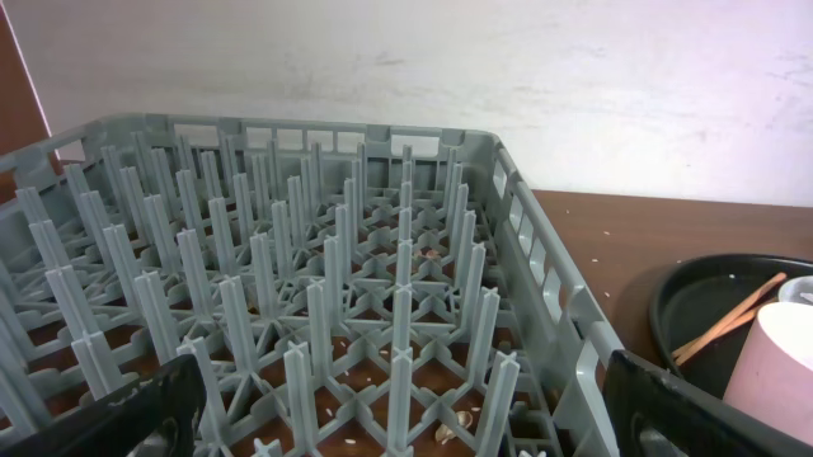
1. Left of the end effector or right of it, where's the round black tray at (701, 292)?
Right.
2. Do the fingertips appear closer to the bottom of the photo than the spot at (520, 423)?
No.
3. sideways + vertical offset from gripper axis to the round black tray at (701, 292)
298 mm to the right, then 168 mm down.
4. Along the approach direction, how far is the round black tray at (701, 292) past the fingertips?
Roughly 275 mm.
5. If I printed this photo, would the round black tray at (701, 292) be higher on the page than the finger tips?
Yes.
